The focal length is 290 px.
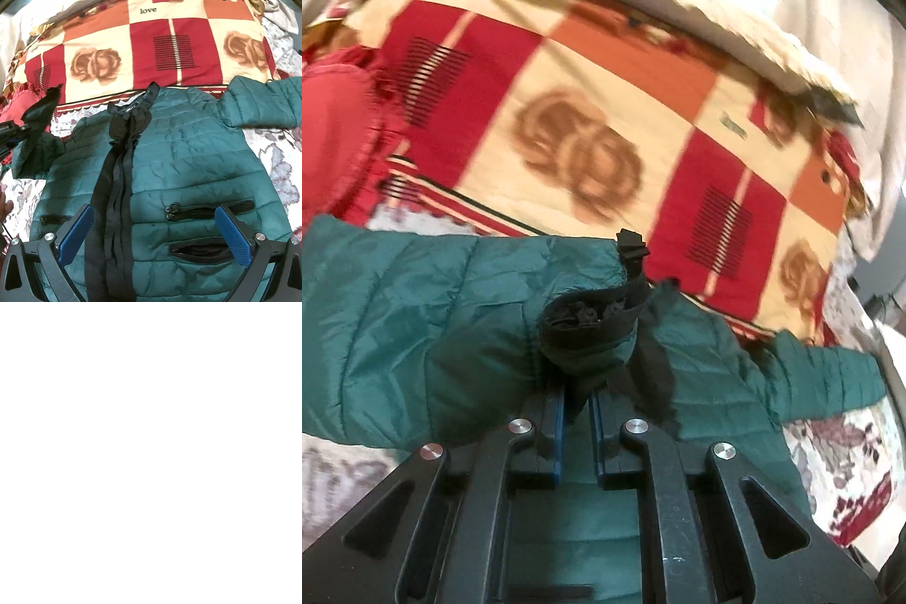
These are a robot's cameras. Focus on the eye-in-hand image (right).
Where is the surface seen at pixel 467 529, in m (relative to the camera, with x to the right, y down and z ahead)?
(-0.026, 0.046, 0.039)

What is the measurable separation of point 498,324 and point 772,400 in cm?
37.7

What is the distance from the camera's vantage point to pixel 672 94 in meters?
0.34

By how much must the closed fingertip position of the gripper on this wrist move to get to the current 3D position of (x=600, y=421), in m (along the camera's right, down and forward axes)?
(0.013, 0.000, -0.047)

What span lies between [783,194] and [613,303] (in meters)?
0.54

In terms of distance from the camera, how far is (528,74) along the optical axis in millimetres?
291

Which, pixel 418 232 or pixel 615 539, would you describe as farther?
pixel 418 232

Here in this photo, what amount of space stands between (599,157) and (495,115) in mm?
156

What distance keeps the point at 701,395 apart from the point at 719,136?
0.39 meters

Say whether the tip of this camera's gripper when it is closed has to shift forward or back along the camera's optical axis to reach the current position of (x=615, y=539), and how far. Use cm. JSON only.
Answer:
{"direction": "forward", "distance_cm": 3.2}

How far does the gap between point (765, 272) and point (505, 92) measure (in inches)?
20.88

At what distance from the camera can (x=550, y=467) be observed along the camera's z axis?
2.53 inches

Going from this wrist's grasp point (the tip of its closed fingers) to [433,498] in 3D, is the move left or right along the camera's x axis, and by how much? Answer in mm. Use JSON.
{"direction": "left", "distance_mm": 26}

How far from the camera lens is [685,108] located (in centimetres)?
35.8

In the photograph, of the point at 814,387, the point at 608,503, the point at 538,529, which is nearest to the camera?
the point at 538,529

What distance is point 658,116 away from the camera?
1.171 feet

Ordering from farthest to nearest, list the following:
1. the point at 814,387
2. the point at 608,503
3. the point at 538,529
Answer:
the point at 814,387 > the point at 608,503 > the point at 538,529

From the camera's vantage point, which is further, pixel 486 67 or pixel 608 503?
pixel 486 67

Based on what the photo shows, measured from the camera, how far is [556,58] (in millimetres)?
287

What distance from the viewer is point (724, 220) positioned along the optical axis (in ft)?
1.46

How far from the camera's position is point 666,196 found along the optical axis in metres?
0.40

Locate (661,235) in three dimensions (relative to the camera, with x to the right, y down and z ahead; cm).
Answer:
(8.6, -9.8, 41.2)

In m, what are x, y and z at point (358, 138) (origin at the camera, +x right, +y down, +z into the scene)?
(-0.319, -0.224, 0.227)

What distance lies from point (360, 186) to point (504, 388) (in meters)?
0.36

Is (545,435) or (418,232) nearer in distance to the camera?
(545,435)

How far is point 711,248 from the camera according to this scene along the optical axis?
0.45 metres

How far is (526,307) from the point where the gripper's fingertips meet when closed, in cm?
4.4
